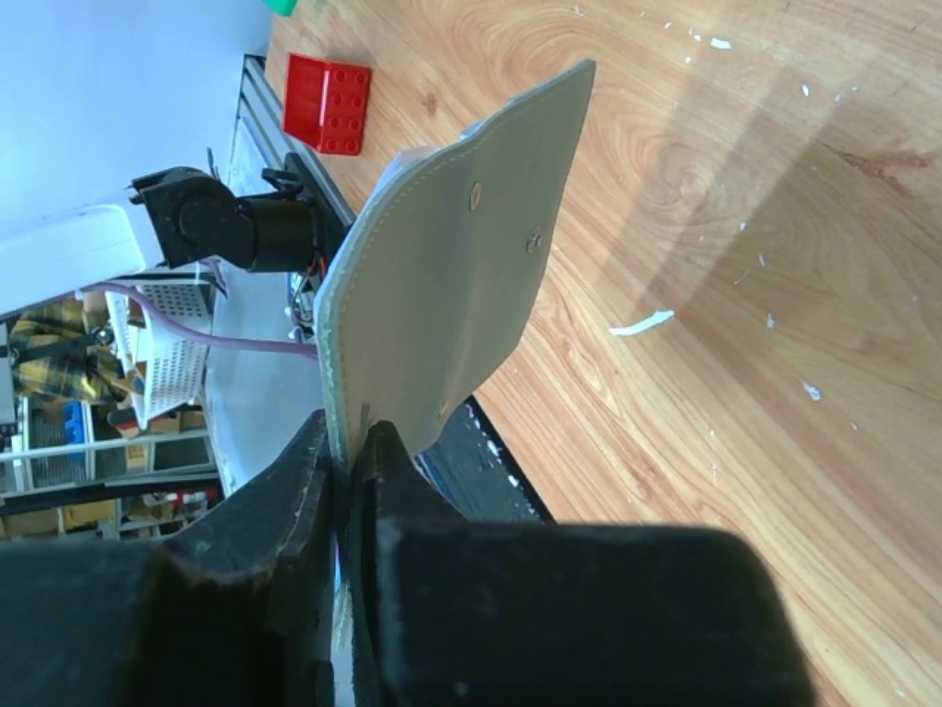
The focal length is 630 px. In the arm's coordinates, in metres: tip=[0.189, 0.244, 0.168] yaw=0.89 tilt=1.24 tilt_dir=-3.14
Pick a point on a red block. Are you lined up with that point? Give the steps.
Red block: pixel (327, 84)
Where the gripper would land, going straight down: (750, 387)
Offset right in the image ≈ -0.291 m
Offset up in the image ≈ 0.192 m
Image right, in the arm's axes = (cos(yaw), sin(yaw)) = (cos(0.89), sin(0.89)) = (0.629, 0.777)
Image up, in the arm's axes = (-sin(yaw), cos(yaw)) = (-0.777, 0.629)
Move = offset right × image right + offset up × image up = -0.291 × (0.629, 0.777) + 0.192 × (-0.777, 0.629) = (-0.332, -0.105) m
Target = tip + move = (0.189, 0.244) + (-0.332, -0.105) = (-0.143, 0.139) m
Distance to move = √((-0.332)² + (-0.105)²) = 0.348 m
Lined up (within 0.02 m)? 0.348 ≥ 0.02, so no
